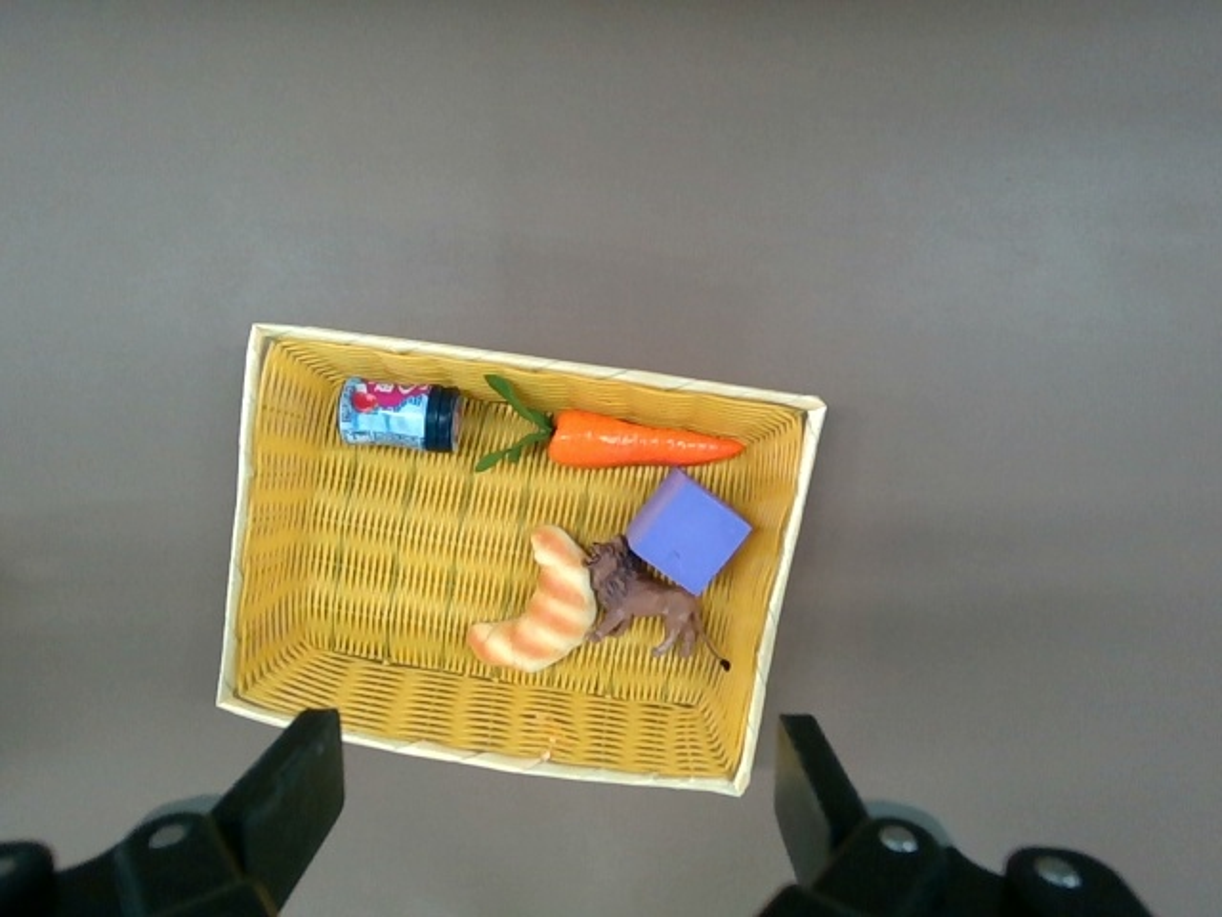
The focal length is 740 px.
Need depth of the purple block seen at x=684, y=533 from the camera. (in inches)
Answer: about 19.9 inches
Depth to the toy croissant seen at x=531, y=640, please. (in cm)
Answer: about 54.8 centimetres
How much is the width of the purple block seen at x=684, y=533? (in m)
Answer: about 0.068 metres
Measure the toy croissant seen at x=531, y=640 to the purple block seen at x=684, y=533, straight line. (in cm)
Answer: about 14.4 centimetres
